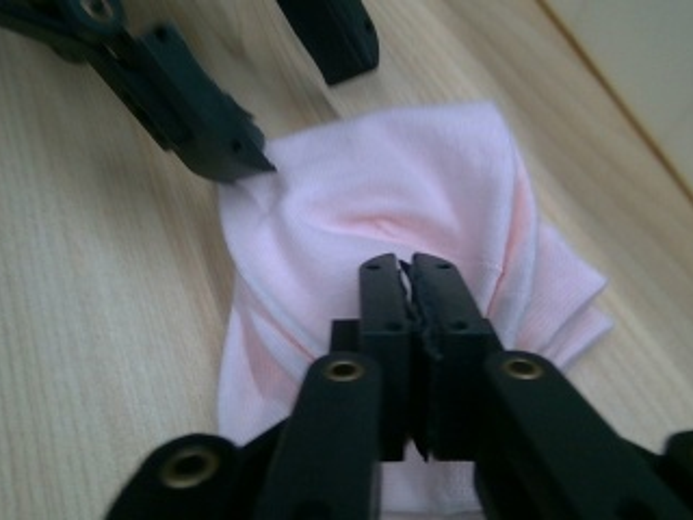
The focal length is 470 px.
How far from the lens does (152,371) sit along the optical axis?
4.70 inches

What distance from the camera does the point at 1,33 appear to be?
170mm

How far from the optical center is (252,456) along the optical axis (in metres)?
0.057

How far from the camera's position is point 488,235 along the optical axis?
0.362ft

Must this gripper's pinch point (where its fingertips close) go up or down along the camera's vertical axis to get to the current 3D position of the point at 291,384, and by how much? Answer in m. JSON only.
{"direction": "down", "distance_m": 0.020}

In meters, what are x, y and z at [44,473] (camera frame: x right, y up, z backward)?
(-0.068, -0.048, -0.109)

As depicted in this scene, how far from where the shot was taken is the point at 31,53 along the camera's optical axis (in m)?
0.166

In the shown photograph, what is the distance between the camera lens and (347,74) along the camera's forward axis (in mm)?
149

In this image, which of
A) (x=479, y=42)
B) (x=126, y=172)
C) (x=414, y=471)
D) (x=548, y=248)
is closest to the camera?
(x=414, y=471)

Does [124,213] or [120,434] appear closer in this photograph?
[120,434]

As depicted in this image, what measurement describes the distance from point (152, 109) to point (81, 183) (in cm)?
5.1

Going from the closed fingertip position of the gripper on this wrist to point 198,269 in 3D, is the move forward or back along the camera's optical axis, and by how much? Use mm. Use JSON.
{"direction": "forward", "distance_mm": 20}

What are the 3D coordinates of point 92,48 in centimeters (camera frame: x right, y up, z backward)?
(-5.2, 4.3, -9.7)

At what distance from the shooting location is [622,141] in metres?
0.160

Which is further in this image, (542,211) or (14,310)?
(542,211)

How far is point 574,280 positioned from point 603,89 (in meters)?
0.094

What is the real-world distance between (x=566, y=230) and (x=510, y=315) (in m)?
0.054

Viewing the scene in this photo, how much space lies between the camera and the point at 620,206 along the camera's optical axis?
0.148m

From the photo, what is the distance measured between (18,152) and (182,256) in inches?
2.56

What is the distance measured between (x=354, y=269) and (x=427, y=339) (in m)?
0.037

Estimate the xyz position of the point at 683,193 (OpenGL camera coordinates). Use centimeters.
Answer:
(11.2, 2.2, -15.1)

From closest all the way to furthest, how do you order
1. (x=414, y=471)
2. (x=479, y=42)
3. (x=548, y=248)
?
(x=414, y=471), (x=548, y=248), (x=479, y=42)

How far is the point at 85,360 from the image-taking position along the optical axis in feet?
0.394

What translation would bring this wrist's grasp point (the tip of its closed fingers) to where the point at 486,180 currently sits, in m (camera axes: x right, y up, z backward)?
(0.021, 0.026, -0.002)

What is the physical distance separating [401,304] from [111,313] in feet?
0.285

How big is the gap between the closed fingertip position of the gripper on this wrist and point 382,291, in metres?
0.033

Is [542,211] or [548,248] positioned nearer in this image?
[548,248]
